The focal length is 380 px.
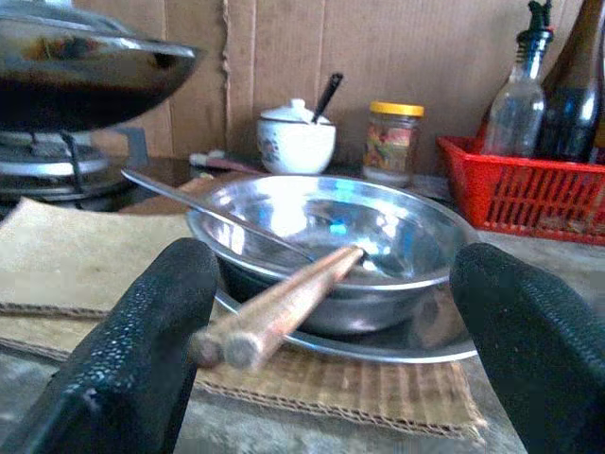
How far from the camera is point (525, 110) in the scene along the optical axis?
1.295ft

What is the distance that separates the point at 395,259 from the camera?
9.30 inches

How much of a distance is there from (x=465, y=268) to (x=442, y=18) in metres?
0.578

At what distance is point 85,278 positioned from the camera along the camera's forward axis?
0.226 m

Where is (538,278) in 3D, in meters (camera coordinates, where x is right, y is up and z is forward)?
(0.047, -0.011, 0.075)

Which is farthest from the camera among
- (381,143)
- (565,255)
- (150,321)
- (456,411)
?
(381,143)

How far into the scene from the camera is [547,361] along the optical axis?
0.065 m

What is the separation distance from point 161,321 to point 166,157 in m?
0.656

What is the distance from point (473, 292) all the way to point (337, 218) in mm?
180

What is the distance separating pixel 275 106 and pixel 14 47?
39.3cm

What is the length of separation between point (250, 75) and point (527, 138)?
43.0 cm

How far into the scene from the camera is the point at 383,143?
53.4cm

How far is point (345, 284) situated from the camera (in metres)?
0.149

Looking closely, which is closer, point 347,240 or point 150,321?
point 150,321

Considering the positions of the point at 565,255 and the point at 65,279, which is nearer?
the point at 65,279

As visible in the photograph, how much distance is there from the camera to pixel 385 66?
1.934 feet

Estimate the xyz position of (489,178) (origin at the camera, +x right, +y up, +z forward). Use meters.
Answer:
(0.192, 0.047, 0.389)

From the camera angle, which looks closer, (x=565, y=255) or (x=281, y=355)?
(x=281, y=355)

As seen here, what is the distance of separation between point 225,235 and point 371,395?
0.110 metres

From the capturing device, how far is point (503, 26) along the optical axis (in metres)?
0.539

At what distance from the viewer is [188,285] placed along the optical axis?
7.8 centimetres

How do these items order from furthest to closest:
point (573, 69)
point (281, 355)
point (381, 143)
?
point (381, 143) > point (573, 69) > point (281, 355)

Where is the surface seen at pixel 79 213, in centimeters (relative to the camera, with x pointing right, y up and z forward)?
(-17.2, 0.9, 29.9)
